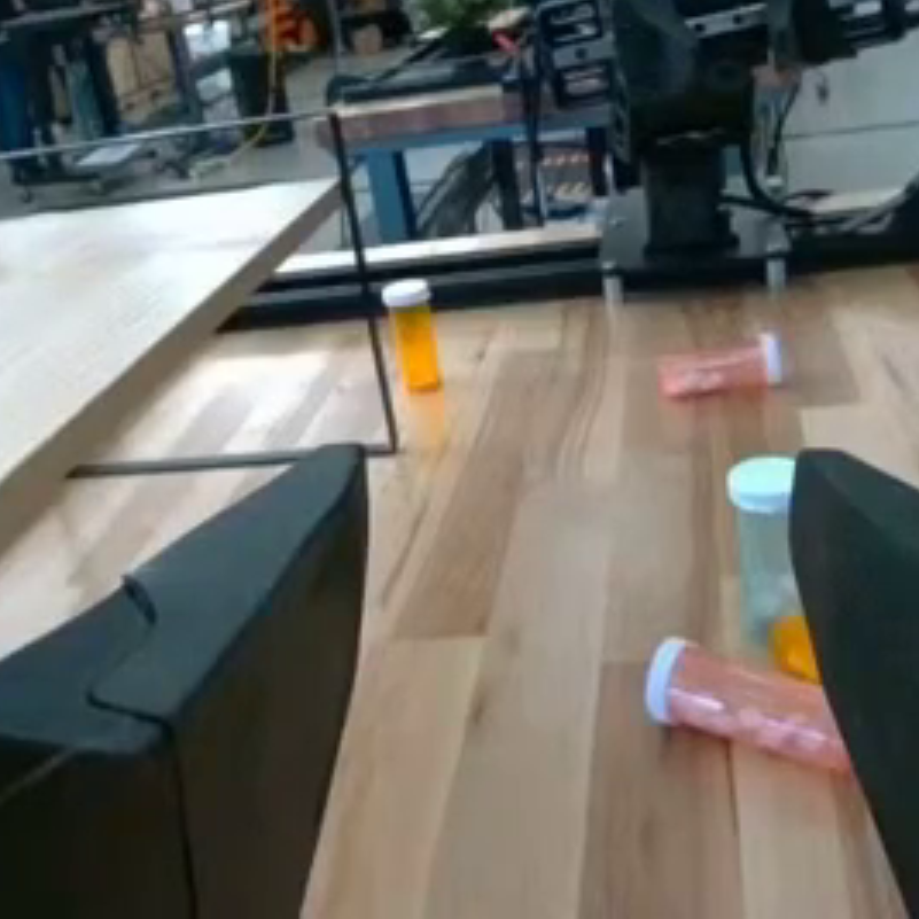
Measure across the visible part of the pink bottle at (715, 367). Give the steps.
True size ≈ 6.6 cm
Endpoints: (658, 375), (781, 359)
Apparent size = √((781 − 658)² + (375 − 359)²) = 124 px
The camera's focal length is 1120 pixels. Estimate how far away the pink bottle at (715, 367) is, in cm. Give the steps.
Distance from the camera = focal length × true size / apparent size = 1120 × 6.6 / 124 = 59.6 cm
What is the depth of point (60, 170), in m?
4.64
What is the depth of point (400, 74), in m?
2.05
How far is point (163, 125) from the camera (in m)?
4.67
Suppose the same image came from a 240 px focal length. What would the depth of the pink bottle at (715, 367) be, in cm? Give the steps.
Distance from the camera = focal length × true size / apparent size = 240 × 6.6 / 124 = 12.8 cm
